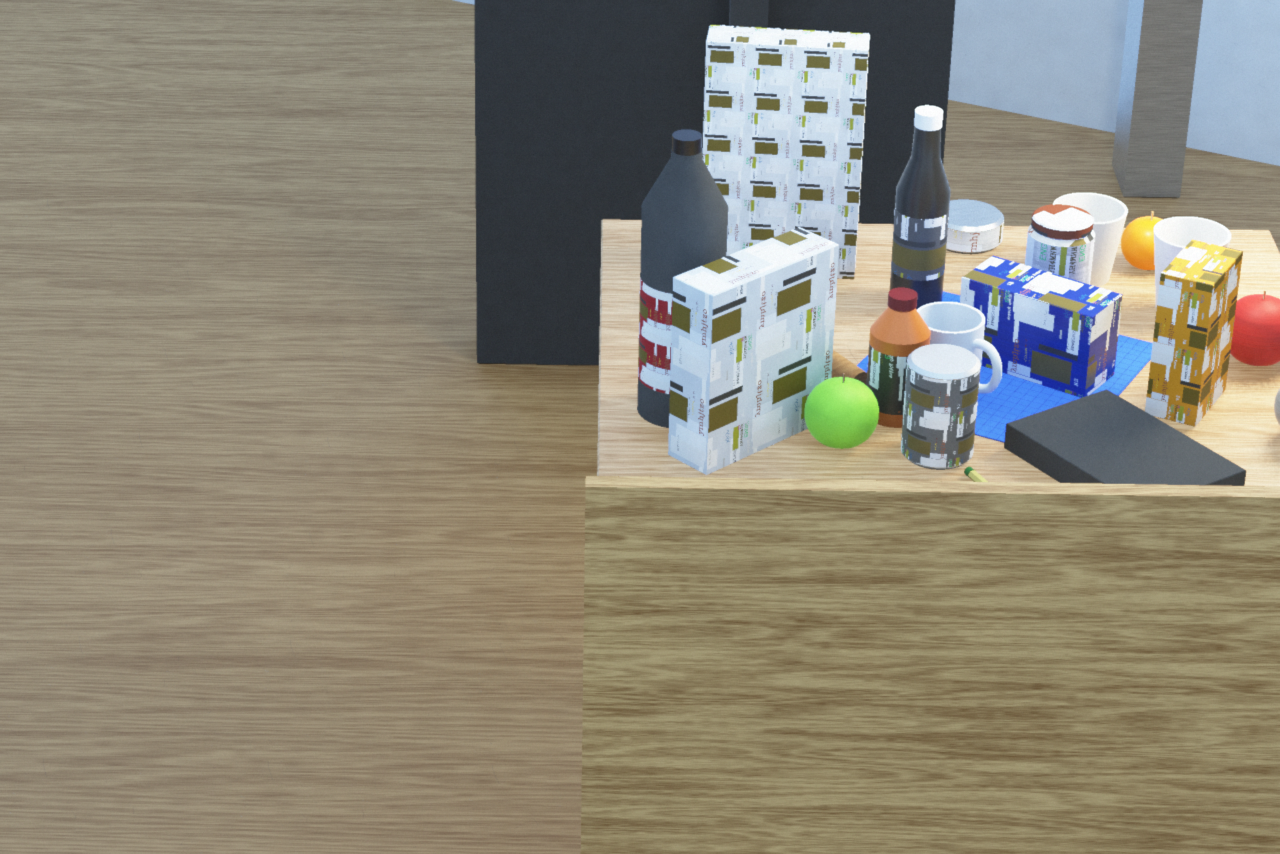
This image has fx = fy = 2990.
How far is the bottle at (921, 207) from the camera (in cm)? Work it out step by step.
Actual span ~ 5.9 cm
Opposite edges: (895, 205), (948, 209)
Apparent span = sqrt((948 - 895)**2 + (209 - 205)**2) = 53 px
Distance from the camera = focal length * actual span / apparent span = 2990 * 5.9 / 53 = 332.8 cm
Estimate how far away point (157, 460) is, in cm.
462.1
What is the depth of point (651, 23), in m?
4.636
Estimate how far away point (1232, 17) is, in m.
5.622
